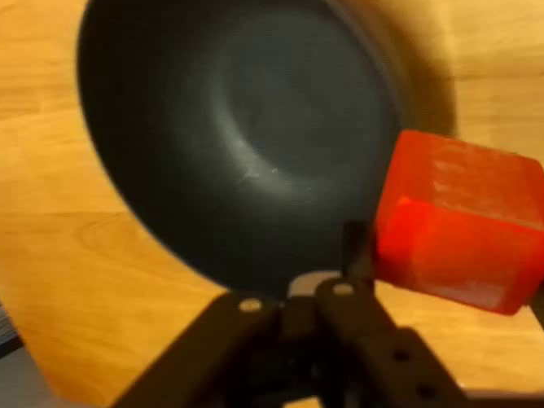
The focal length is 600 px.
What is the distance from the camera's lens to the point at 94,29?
0.285 metres

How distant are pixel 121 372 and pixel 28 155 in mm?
211

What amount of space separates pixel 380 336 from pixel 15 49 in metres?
0.386

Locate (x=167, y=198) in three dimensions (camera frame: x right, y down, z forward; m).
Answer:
(-0.055, -0.003, 0.330)

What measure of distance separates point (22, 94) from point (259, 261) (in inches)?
8.89

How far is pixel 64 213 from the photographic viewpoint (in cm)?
48.0

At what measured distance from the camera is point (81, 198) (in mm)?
460

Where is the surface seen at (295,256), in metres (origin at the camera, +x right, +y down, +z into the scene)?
(0.013, 0.028, 0.317)

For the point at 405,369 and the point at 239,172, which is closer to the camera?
the point at 405,369

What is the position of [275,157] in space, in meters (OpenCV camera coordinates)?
(0.003, -0.026, 0.334)

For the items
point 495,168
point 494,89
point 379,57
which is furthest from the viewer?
point 494,89

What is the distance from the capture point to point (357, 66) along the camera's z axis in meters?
0.282

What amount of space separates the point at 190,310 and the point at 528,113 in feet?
0.961

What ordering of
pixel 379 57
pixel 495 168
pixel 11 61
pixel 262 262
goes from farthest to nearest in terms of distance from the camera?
pixel 11 61 → pixel 262 262 → pixel 379 57 → pixel 495 168

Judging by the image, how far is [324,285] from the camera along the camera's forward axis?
126mm

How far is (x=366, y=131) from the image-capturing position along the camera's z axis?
295 mm

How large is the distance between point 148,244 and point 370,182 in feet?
0.667

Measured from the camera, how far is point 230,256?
1.059 ft

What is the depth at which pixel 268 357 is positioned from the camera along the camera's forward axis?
113 millimetres

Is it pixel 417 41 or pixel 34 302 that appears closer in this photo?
pixel 417 41

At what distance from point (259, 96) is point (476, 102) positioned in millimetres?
115

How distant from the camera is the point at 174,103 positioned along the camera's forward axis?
1.077 ft

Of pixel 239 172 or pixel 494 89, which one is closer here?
pixel 494 89
